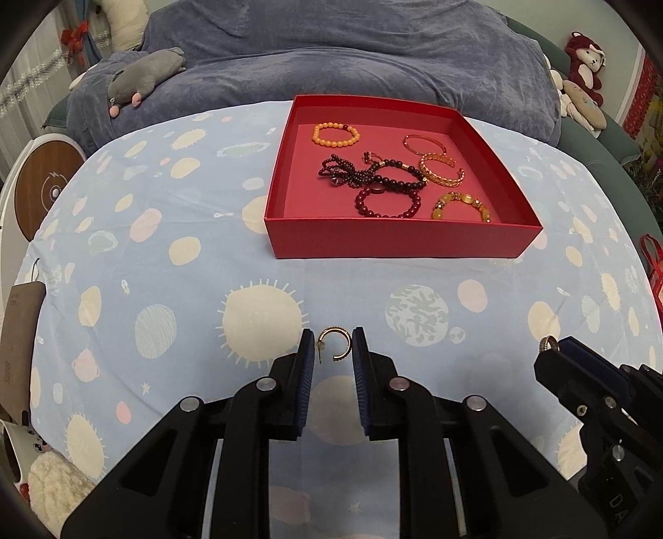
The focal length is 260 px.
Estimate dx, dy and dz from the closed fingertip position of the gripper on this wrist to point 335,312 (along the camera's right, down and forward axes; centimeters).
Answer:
(0.3, -0.3, 5.4)

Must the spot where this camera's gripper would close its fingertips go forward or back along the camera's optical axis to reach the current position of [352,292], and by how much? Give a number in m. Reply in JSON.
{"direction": "forward", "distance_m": 0.063}

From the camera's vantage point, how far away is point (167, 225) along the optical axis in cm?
22.6

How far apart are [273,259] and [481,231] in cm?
17.1

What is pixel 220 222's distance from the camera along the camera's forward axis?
228 mm

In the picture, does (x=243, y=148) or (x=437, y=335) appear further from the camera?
(x=243, y=148)

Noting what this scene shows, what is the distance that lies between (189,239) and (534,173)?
504 millimetres

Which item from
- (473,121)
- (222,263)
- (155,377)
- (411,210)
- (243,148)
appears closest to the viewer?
(155,377)

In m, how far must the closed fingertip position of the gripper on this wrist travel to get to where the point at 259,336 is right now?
0.068

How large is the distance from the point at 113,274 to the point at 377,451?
286mm

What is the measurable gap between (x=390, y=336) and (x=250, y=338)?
10.1cm

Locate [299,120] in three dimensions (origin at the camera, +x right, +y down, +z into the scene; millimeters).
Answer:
(-47, -213, 318)

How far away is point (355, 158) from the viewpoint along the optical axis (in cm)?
28.2

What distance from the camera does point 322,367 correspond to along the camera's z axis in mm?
163

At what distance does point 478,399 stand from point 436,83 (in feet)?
3.238

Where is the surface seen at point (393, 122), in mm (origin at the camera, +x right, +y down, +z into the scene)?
(89, -215, 323)

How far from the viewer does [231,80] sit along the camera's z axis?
649 mm

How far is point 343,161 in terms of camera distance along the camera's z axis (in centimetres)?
23.8

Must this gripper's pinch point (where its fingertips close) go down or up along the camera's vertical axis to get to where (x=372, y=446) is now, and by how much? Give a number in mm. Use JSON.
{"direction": "down", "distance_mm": 79}

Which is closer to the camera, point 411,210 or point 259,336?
point 259,336

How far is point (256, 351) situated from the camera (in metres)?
0.167

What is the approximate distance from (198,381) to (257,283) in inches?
3.50

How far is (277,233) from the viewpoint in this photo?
17.8cm

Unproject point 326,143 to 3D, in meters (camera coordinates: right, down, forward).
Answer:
(-0.007, -0.157, 0.291)

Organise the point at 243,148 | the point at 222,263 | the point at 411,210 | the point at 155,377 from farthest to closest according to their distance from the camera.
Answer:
the point at 243,148, the point at 411,210, the point at 222,263, the point at 155,377

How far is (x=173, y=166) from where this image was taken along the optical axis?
28.5 cm
